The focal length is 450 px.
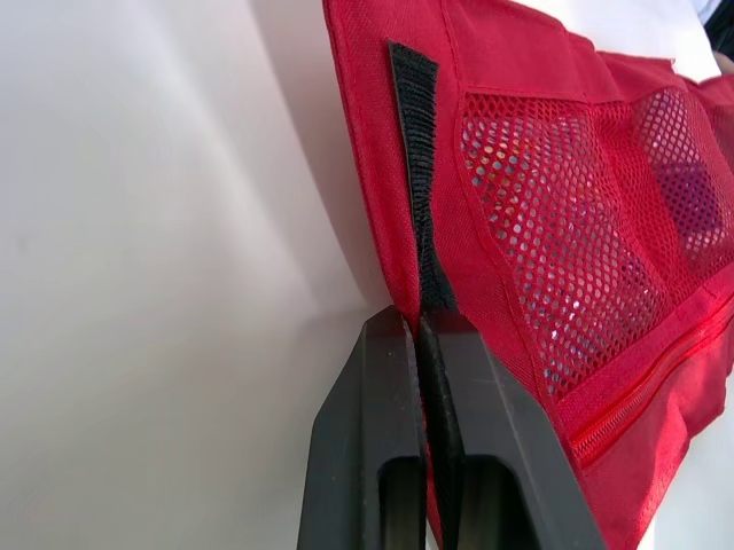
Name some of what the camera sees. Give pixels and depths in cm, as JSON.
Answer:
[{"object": "black velcro strip", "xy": [414, 138], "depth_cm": 9.3}]

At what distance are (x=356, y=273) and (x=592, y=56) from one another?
162 millimetres

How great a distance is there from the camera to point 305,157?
0.10m

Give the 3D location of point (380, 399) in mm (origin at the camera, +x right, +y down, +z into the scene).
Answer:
(2, 18, 65)

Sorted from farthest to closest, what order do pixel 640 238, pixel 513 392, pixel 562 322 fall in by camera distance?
pixel 640 238, pixel 562 322, pixel 513 392

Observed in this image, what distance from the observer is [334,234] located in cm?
9.9

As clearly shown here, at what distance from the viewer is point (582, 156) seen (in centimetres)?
14.9

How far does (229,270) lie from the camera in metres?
0.08

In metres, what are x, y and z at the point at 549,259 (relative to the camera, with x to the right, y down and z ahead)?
(0.050, -0.004, 0.125)

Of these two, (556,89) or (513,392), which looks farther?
(556,89)

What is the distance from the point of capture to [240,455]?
79 mm

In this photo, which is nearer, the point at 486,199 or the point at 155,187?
the point at 155,187

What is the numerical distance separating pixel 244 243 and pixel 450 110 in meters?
0.07

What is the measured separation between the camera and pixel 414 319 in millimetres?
87

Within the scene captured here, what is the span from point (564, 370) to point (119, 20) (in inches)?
5.07

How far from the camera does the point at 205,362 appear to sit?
7.9cm

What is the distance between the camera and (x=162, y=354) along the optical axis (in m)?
0.08

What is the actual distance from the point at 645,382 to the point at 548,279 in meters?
0.06
